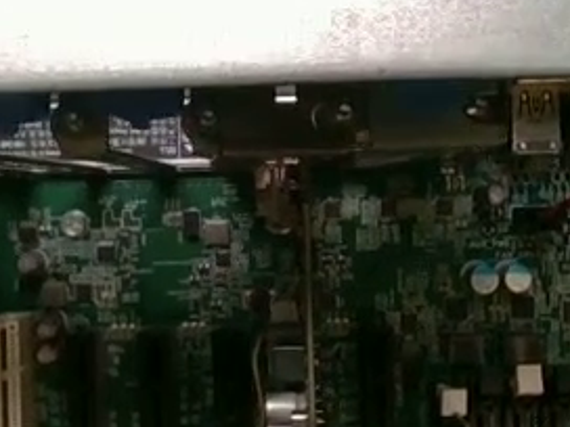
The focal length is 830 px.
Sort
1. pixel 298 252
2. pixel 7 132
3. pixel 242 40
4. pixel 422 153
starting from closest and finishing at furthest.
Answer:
pixel 242 40 → pixel 7 132 → pixel 422 153 → pixel 298 252

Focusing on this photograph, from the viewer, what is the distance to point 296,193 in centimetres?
22.6

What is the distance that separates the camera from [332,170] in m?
0.236

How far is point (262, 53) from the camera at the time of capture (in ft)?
0.277

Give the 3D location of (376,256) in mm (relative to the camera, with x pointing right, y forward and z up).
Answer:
(26, 237, -12)

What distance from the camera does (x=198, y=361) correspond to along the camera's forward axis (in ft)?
0.775

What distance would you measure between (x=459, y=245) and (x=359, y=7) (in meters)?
0.161

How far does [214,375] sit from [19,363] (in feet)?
0.176

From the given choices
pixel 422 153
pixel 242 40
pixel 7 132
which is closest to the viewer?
pixel 242 40

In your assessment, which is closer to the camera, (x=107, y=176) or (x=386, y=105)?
(x=386, y=105)

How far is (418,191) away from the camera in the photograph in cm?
23.7

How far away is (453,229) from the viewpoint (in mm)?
237

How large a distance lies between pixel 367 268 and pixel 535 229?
0.049 m

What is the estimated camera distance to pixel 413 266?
0.778 ft

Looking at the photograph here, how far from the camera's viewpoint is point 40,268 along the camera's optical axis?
0.761 feet

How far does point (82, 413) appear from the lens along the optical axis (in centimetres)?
23.4

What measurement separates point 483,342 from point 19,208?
13.7 centimetres

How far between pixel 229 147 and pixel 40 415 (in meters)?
0.142

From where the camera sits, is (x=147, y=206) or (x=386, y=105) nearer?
(x=386, y=105)

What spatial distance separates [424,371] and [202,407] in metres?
0.064

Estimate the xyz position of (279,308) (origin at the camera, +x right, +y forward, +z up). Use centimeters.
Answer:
(-0.2, 23.3, -2.7)

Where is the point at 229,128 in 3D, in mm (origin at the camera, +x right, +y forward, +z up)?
(-9, 125, 13)

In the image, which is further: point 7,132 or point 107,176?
point 107,176
